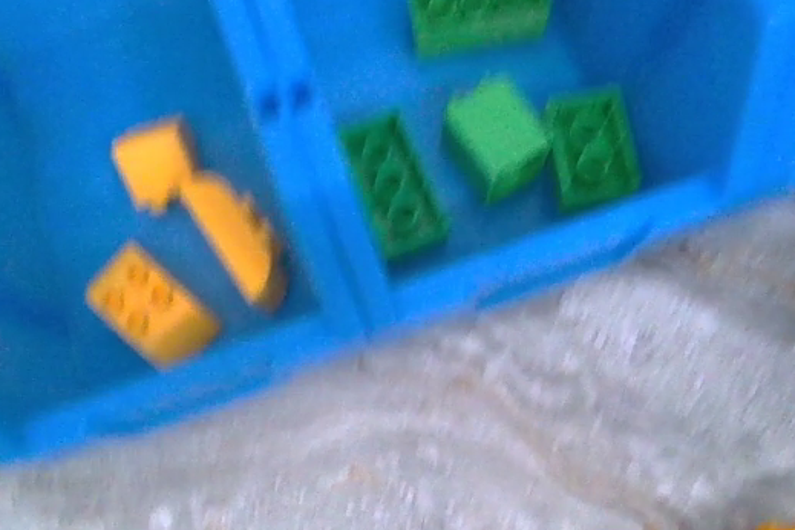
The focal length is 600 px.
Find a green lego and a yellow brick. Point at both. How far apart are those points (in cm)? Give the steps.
Green lego: pixel (596, 161), depth ≈ 26.3 cm
Yellow brick: pixel (137, 297), depth ≈ 27.3 cm
Difference across the image ≈ 21.4 cm
Depth difference = 27.3 − 26.3 = 1.0 cm
Distance = √(difference across the image² + depth difference²) = √(21.4² + 1.0²) = 21.4 cm
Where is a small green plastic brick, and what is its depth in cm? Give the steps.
Location: (391, 183)
Edges: (372, 121), (419, 250)
Apparent span = √((419 − 372)² + (250 − 121)²) = 137 px
True span ≈ 6.5 cm
Distance from the camera = focal length × true span ÷ apparent span = 600 × 6.5 ÷ 137 = 28.5 cm
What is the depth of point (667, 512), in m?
0.26
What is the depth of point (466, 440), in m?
0.27
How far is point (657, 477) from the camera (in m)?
0.26
